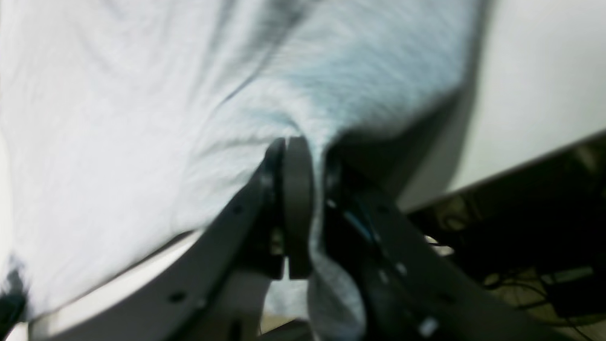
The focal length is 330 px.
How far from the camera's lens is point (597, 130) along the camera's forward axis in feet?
0.308

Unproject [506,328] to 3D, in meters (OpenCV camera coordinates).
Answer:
(0.032, 0.025, 0.048)

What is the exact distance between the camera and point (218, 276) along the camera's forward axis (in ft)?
0.208

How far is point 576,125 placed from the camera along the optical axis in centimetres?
9.7

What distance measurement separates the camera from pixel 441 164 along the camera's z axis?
0.119 meters

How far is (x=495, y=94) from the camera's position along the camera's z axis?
0.113 meters

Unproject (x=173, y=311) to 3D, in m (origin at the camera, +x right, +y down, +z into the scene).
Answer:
(-0.021, 0.023, 0.055)

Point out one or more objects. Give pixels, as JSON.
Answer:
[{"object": "white table", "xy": [577, 65]}, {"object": "grey T-shirt", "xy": [154, 114]}]

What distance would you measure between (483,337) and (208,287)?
0.046 m

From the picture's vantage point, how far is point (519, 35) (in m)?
0.109

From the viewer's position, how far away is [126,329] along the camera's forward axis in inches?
2.00

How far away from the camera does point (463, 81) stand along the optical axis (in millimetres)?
112
